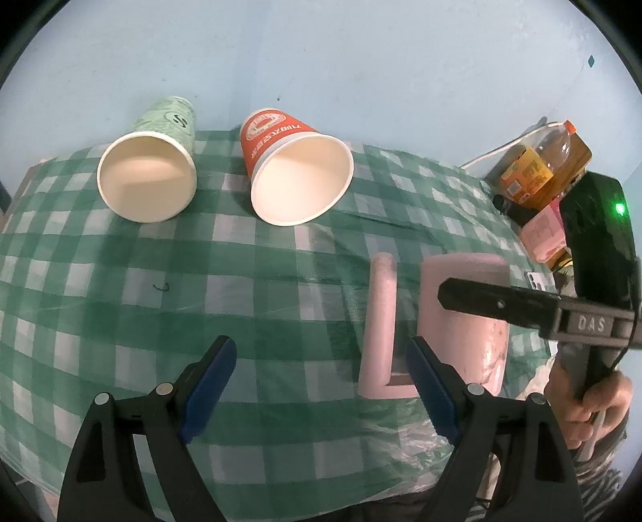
How far into the scene is the point at [305, 164], counting from the camera (meters)? Leave out the unit. Answer: 0.210
Find the depth of the point at [401, 84]. Answer in meters. Leave out the unit. Answer: 0.246
Tell me how far it is between the point at [283, 293] and the point at [386, 387]. Answer in meters. Leave out the unit. Answer: 0.101
For the point at [344, 297] and the point at [116, 324], how much farther from the camera is the first (meters)? Leave out the unit. Answer: 0.070
What's farther from the viewpoint: the point at [232, 194] or the point at [386, 387]? Answer: point at [232, 194]
What's the z-distance of the point at [283, 293] from the camera (meters)? Leave out the unit. Answer: 0.186
